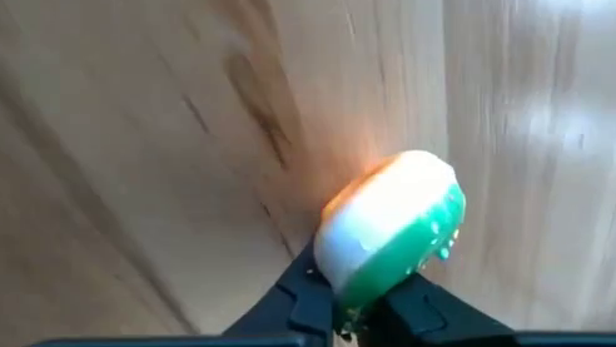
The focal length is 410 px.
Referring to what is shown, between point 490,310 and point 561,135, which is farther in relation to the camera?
point 490,310

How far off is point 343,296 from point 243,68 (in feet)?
0.187

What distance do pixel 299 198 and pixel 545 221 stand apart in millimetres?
138

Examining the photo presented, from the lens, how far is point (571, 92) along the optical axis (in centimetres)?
15.9

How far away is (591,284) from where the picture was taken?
255 mm

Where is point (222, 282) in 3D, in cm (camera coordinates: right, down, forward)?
(-2.6, 3.4, 12.4)

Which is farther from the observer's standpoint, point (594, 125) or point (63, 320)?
point (594, 125)

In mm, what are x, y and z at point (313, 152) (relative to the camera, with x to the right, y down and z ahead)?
(2, -6, 117)

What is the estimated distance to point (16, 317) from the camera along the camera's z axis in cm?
9.9

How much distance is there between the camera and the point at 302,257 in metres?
0.089

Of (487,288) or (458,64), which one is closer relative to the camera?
(458,64)

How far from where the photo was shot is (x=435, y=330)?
5.9 cm

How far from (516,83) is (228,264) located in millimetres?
115

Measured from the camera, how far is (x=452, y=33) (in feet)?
0.397

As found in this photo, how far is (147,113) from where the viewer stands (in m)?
0.092

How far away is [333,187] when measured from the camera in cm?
12.6

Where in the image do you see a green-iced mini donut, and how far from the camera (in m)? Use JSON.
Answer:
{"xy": [393, 236], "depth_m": 0.077}
